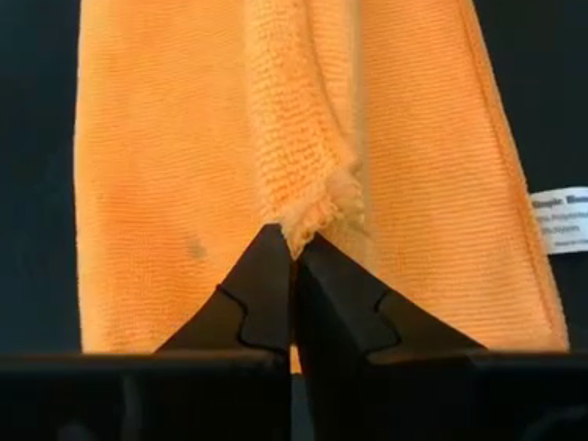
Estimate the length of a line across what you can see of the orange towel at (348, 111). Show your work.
Actual size ≈ 16.3 cm
Endpoints: (76, 114), (500, 110)
Size in the image = √((500 - 76)² + (114 - 110)²) = 424 px
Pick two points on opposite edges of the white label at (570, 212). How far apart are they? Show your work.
Actual size ≈ 2.1 cm
Endpoints: (564, 189), (580, 251)
Size in the image = √((580 - 564)² + (251 - 189)²) = 64 px
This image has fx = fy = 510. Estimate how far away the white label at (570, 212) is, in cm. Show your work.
Distance = focal length · actual size / size in the image = 510 · 2.1 / 64 = 16.7 cm
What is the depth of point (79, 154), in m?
0.204
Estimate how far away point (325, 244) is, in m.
0.095
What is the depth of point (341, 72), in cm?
14.3
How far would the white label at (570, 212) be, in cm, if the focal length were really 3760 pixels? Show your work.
Distance = focal length · actual size / size in the image = 3760 · 2.1 / 64 = 123.4 cm
